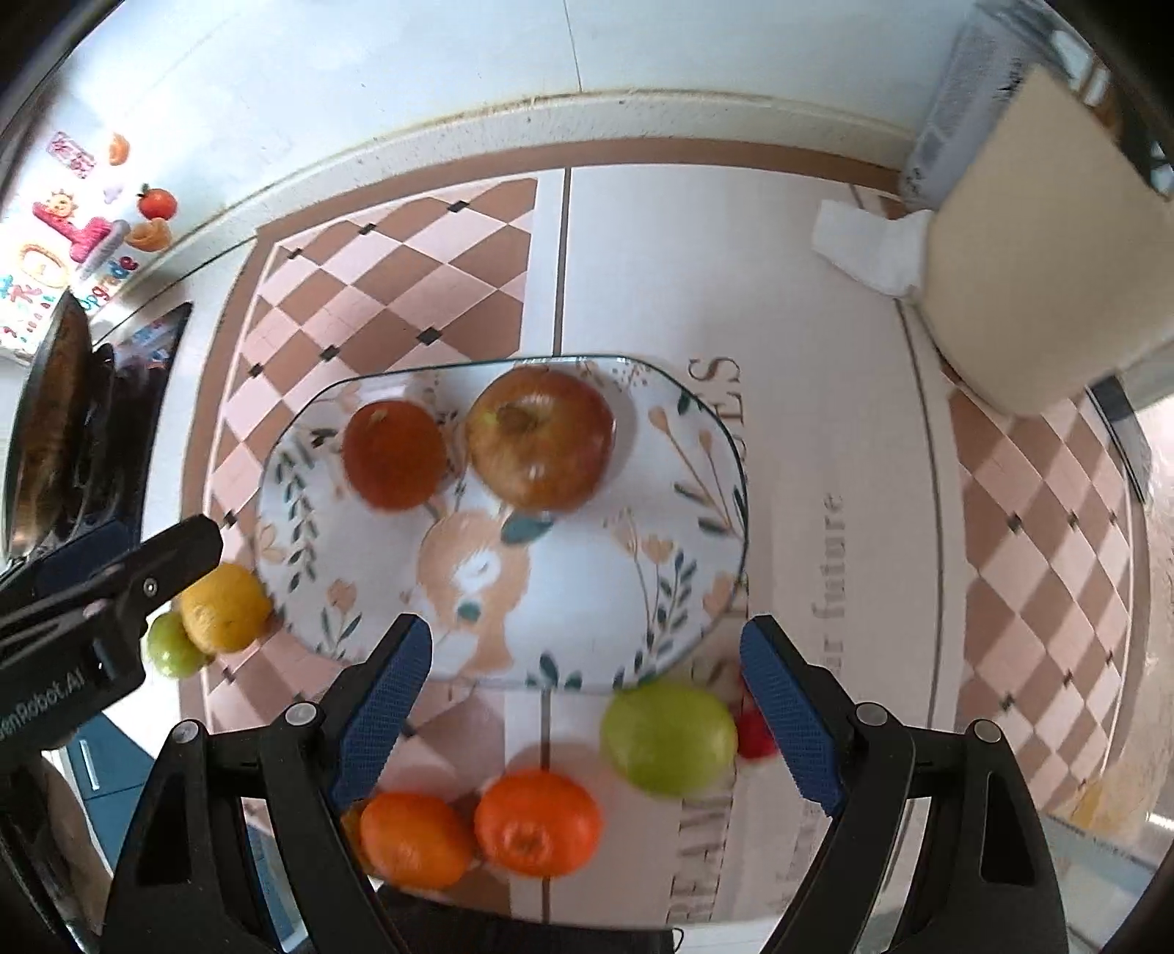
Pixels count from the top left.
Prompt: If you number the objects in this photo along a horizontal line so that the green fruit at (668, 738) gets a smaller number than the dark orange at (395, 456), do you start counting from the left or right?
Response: right

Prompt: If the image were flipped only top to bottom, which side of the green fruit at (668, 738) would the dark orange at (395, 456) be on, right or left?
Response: left

